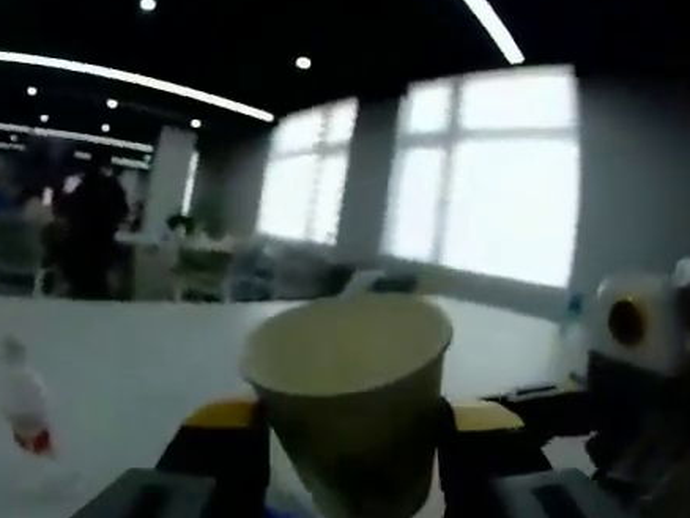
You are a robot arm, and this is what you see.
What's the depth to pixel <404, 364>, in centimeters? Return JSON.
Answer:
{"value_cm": 8.1}
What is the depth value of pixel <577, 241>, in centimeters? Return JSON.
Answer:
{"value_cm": 191.4}
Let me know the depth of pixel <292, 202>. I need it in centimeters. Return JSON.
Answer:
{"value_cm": 418.9}
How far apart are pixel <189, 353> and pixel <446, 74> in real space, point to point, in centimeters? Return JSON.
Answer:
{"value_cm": 310.7}
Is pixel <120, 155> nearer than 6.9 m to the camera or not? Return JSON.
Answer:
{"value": true}
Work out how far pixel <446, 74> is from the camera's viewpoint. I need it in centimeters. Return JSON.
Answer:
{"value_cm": 271.0}
